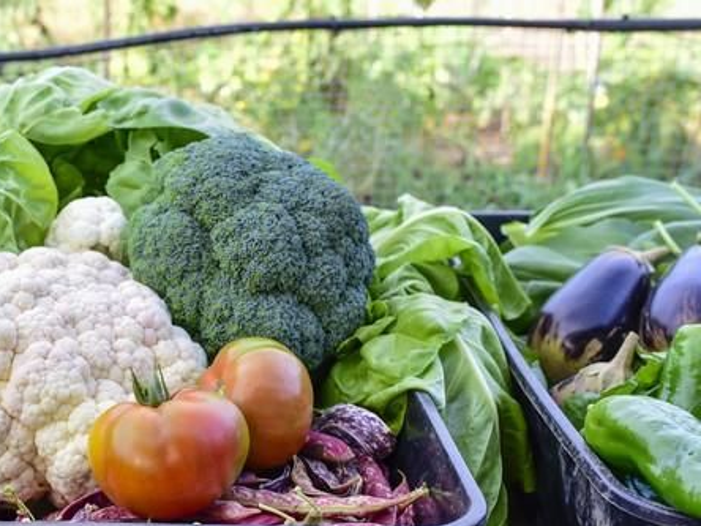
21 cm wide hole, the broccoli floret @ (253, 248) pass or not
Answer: yes
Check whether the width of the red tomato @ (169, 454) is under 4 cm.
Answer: no
